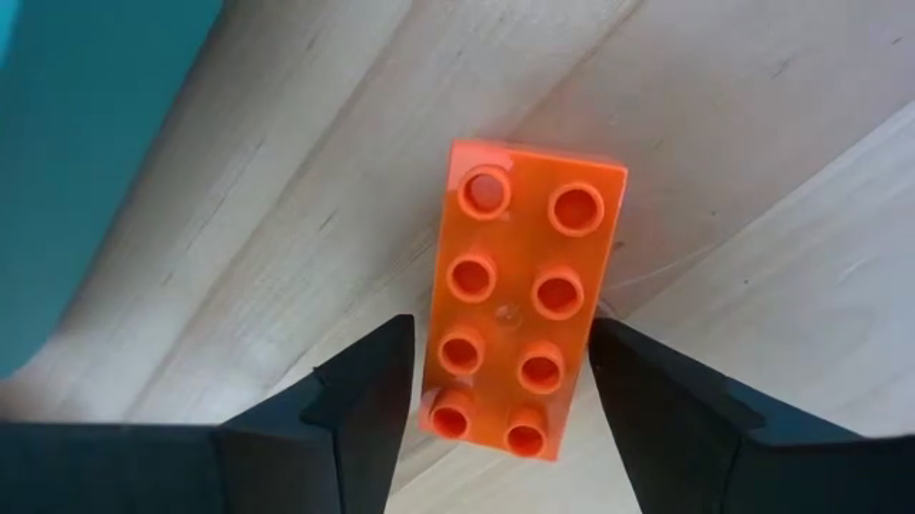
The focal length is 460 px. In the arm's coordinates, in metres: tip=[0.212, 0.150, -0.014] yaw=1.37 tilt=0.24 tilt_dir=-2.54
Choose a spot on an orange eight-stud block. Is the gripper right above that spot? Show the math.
Orange eight-stud block: pixel (522, 299)
Where the gripper would land: (504, 341)
Gap right in the image ≈ 0.006 m
Gap up in the image ≈ 0.016 m
Image right, in the arm's axes = (cos(yaw), sin(yaw)) = (cos(1.37), sin(1.37)) = (0.199, 0.980)
Image up, in the arm's axes = (-sin(yaw), cos(yaw)) = (-0.980, 0.199)
Move = gap right × image right + gap up × image up = 0.006 × (0.199, 0.980) + 0.016 × (-0.980, 0.199) = (-0.014, 0.009) m
Target = tip + move = (0.212, 0.150) + (-0.014, 0.009) = (0.198, 0.159) m
Length of the move = √((-0.014)² + 0.009²) = 0.017 m
Lined up (within 0.02 m)? 0.017 < 0.02, so yes
